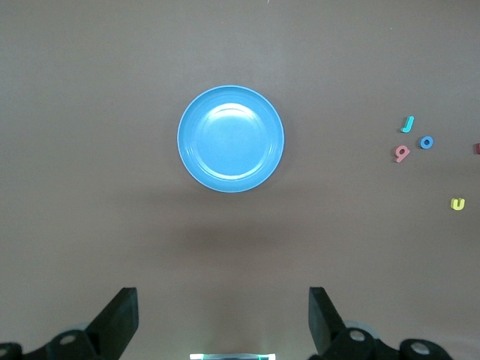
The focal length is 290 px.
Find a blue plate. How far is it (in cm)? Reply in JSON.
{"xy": [230, 129], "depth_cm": 55.2}
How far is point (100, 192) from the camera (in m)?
0.573
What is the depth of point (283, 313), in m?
0.641
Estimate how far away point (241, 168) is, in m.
0.566
